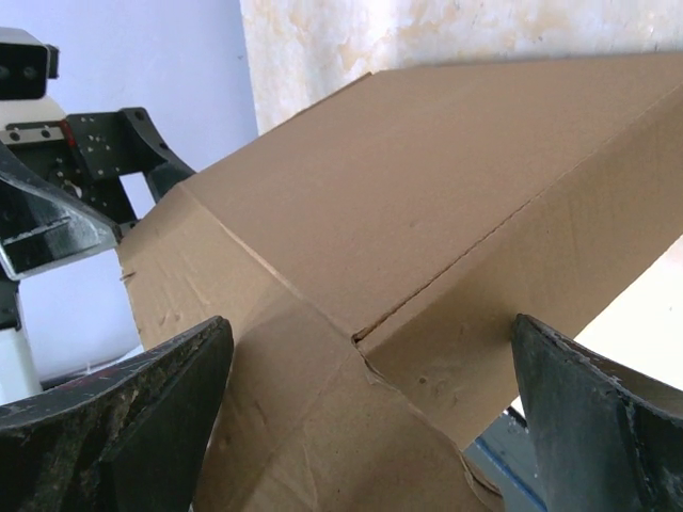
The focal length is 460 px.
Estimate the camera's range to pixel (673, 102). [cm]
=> About 14.6 centimetres
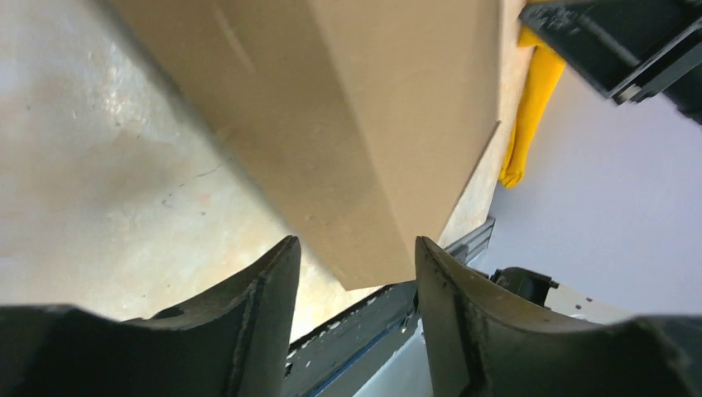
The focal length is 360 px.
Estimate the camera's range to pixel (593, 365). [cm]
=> About 4.1 centimetres
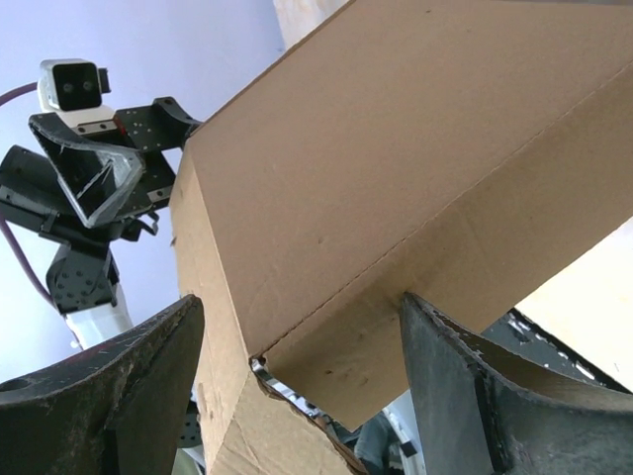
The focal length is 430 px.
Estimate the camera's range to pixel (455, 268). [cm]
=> About 14.9 centimetres
